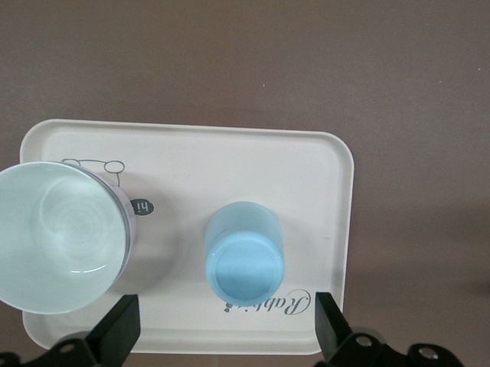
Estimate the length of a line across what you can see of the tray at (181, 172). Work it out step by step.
Real size ~ 22.4 cm
Edge pixels: (177, 352), (188, 126)
Apparent size = sqrt((188 - 177)**2 + (352 - 126)**2) = 226 px
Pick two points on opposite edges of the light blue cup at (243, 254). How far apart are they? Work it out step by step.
Real size ~ 5.4 cm
Edge pixels: (206, 255), (283, 253)
Apparent size = sqrt((283 - 206)**2 + (255 - 253)**2) = 77 px
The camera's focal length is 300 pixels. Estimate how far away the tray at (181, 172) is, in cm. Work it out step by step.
Distance = focal length * real size / apparent size = 300 * 22.4 / 226 = 29.7 cm
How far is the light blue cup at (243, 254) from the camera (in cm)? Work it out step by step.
Distance = focal length * real size / apparent size = 300 * 5.4 / 77 = 21.0 cm
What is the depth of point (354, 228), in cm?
29.7
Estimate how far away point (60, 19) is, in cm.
26.5
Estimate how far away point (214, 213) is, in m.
0.29
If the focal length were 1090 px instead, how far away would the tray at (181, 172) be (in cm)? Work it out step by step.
Distance = focal length * real size / apparent size = 1090 * 22.4 / 226 = 108.0 cm
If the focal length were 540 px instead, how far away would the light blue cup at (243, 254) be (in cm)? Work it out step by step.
Distance = focal length * real size / apparent size = 540 * 5.4 / 77 = 37.9 cm
